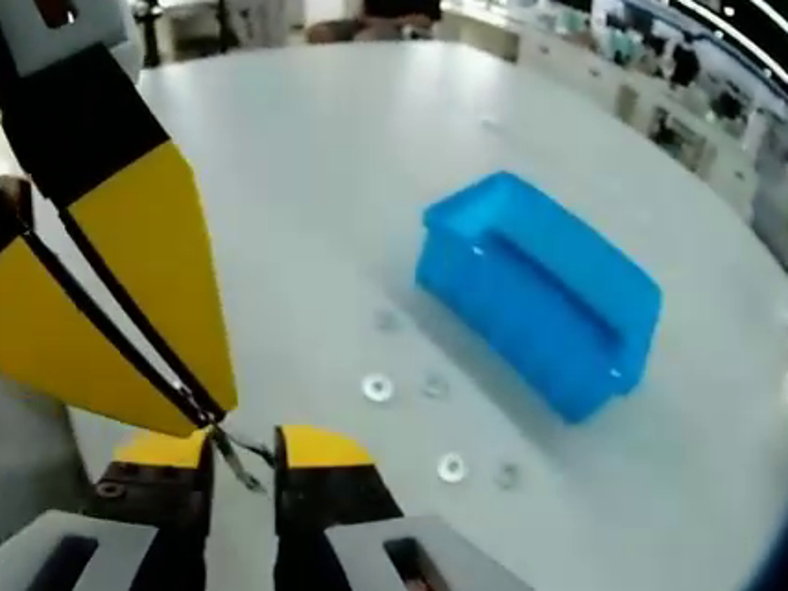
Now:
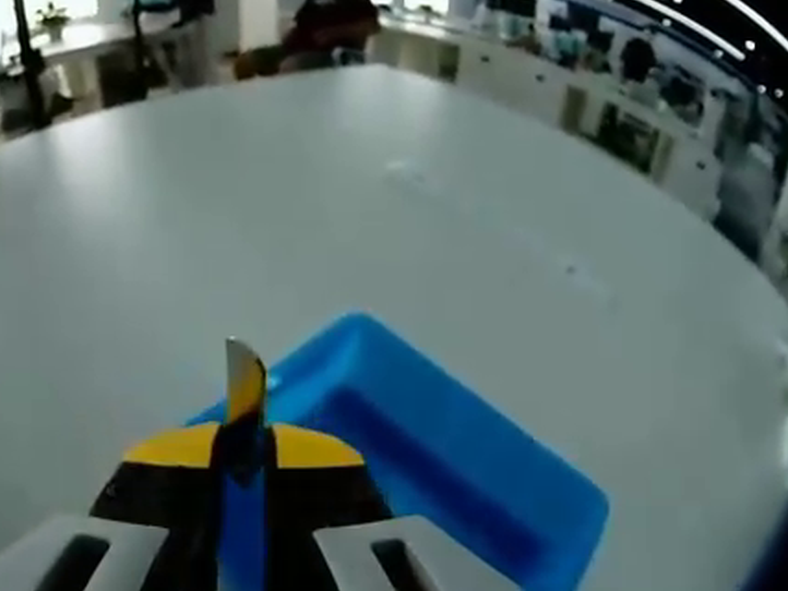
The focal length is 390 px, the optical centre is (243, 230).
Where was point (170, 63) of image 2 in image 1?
[247, 29]
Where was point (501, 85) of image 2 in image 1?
[557, 76]
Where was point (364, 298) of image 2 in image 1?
hidden
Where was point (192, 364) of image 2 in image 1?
[392, 212]
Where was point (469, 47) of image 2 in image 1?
[529, 37]
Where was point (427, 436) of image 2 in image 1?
[547, 255]
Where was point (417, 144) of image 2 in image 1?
[500, 106]
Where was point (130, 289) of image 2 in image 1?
[327, 168]
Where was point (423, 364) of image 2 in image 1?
[545, 200]
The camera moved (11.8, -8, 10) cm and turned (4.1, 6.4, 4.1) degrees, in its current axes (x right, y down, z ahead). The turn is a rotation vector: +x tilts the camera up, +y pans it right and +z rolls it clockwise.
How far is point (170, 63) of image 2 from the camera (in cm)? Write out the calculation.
Match in image 1: (247, 29)
Lens distortion: too large to triangulate
Estimated depth ~ 210.3 cm
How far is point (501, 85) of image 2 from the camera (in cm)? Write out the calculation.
Match in image 1: (557, 76)
Lens distortion: too large to triangulate
Estimated depth ~ 188.3 cm
